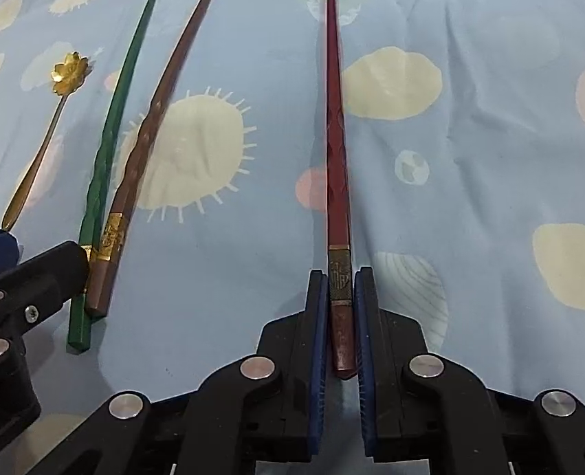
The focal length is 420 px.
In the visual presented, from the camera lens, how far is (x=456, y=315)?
4.66 inches

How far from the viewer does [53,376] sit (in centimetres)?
13.6

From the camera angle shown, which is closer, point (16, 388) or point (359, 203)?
point (16, 388)

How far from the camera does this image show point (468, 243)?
0.426 ft

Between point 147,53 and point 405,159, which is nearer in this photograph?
point 405,159

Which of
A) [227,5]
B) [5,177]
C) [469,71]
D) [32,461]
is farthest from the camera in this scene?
[227,5]

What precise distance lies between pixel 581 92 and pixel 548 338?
0.368ft

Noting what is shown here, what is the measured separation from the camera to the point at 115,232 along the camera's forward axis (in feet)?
0.513

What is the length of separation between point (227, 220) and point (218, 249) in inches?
0.47

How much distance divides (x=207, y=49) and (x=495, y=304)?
0.599ft

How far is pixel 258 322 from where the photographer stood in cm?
13.3

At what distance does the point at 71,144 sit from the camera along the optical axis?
19.5 cm

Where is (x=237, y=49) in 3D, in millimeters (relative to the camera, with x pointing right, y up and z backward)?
(-30, 94, -201)

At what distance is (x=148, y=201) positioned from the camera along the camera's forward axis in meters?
0.165

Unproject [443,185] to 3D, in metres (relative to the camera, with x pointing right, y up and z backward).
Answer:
(0.053, 0.018, -0.143)

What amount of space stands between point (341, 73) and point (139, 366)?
144 mm

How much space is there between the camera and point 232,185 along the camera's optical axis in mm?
162

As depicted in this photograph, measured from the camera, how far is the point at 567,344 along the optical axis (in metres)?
0.105

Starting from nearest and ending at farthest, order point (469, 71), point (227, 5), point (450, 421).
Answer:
1. point (450, 421)
2. point (469, 71)
3. point (227, 5)

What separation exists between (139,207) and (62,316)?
2.14 inches

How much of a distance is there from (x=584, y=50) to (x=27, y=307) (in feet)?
0.813

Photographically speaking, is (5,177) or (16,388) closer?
(16,388)

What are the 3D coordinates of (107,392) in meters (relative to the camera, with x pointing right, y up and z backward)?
(-0.064, -0.054, -0.131)
